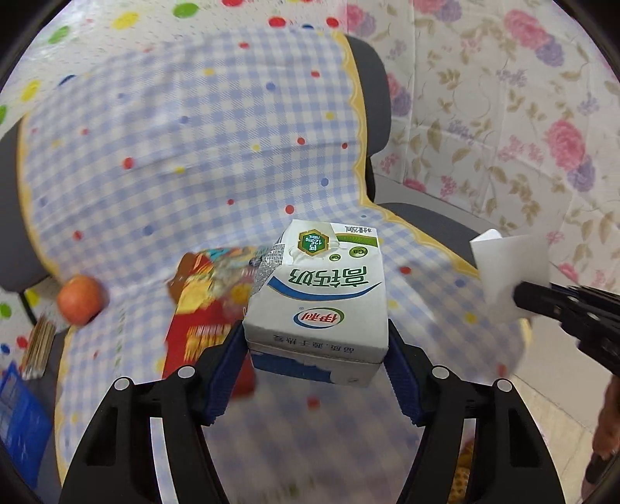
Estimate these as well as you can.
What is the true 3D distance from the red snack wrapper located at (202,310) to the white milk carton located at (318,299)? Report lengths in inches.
6.1 in.
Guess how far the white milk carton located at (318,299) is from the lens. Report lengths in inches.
4.5 in.
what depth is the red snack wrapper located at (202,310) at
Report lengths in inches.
8.5 in.
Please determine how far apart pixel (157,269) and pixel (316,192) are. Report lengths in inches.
11.3 in.
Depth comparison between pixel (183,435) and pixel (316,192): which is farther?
Pixel (316,192).
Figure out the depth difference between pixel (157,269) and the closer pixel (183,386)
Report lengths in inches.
9.5 in.
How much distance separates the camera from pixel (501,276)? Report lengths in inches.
5.3 in.
